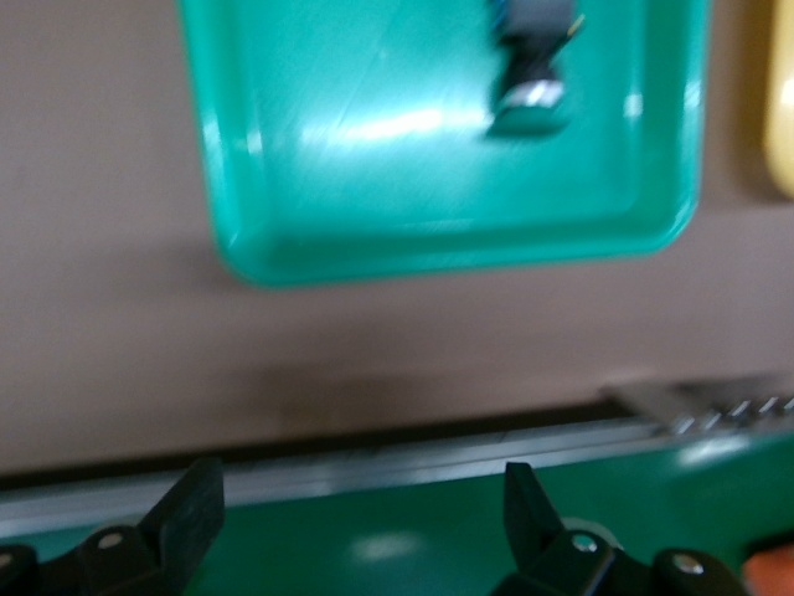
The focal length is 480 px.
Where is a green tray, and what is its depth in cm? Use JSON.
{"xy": [371, 235], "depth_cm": 26.9}
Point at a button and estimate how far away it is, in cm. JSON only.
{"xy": [534, 76], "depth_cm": 23.4}
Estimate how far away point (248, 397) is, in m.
0.284
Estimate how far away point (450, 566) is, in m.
0.237
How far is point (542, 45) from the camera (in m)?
0.234
